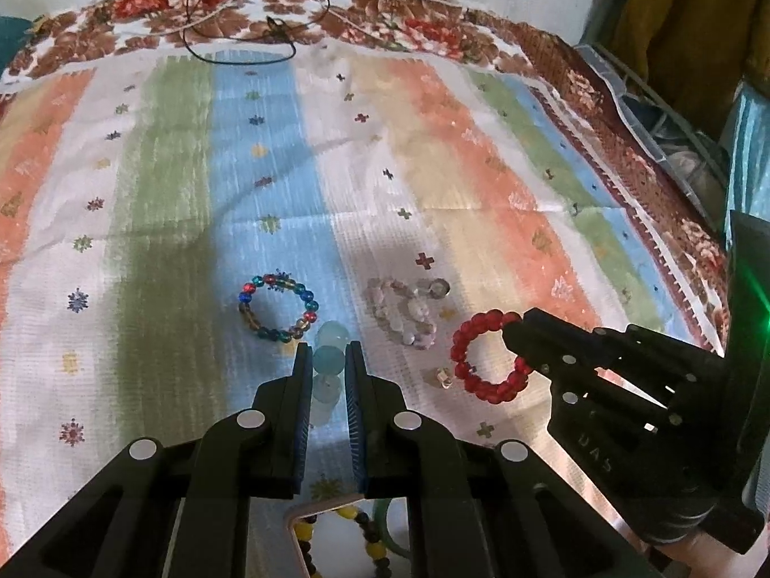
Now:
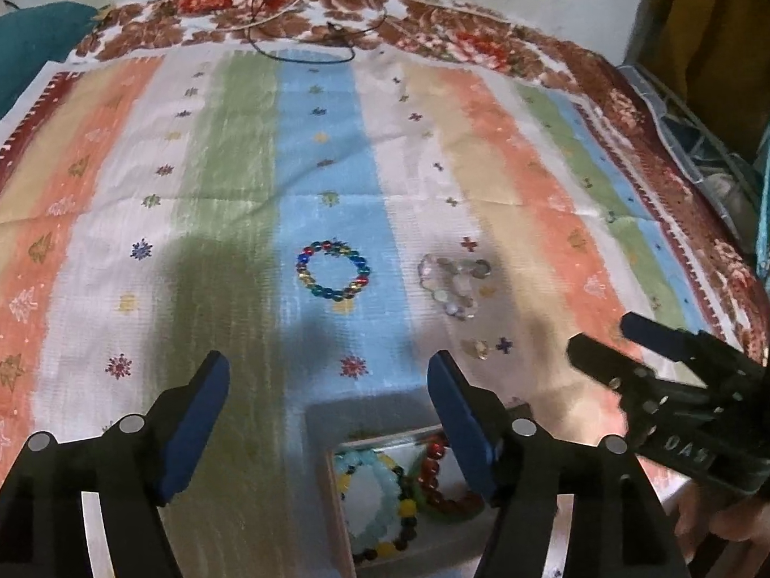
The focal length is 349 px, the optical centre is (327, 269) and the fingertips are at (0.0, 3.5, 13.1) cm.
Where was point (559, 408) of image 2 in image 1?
[528, 429]
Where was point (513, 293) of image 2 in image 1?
[475, 311]
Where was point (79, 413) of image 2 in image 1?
[43, 484]
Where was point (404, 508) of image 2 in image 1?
[374, 550]
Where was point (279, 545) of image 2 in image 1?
out of view
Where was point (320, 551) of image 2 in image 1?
out of view
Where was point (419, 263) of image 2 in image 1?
[372, 290]
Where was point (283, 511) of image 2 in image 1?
[257, 570]
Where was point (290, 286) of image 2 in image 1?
[233, 330]
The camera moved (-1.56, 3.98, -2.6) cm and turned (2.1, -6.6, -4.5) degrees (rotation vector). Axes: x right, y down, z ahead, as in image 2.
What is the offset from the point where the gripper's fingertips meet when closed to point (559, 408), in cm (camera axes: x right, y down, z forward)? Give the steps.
In image 1: (528, 429)
Lens distortion: too large to triangulate
Depth by eye ≈ 25.3 cm
Right of the camera ≈ 21.6 cm
Down from the camera ≈ 12.9 cm
From the fingertips = (right, down, depth) - fingertips = (21.6, 12.9, 25.3) - (0.0, 3.5, 13.1) = (21.6, 9.4, 12.2) cm
Is that point where the fingertips would close? no
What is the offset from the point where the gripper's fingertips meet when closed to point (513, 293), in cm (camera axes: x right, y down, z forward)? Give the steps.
In image 1: (475, 311)
Lens distortion: significant, but it mostly cancels in the depth
Corrected for the turn = (475, 311) rotated by (-2.1, 6.6, 4.5) degrees = (522, 341)
Disparity in y = 341 - 293 = 48 px
Pixels from centre = 341 - 269 = 72 px
Depth = (focal length × move down - pixels from centre × move ahead) / disparity = (349 × 3.98 - 72 × (-2.6)) / 48 = (1389.02 - (-187.2)) / 48 = 1576.22 / 48 = 32.8 cm
Right of the camera ≈ 19.4 cm
Down from the camera ≈ 2.5 cm
From the fingertips = (right, down, depth) - fingertips = (19.4, 2.5, 32.8) - (0.0, 3.5, 13.1) = (19.4, -1.0, 19.7) cm
Is that point where the fingertips would close? no
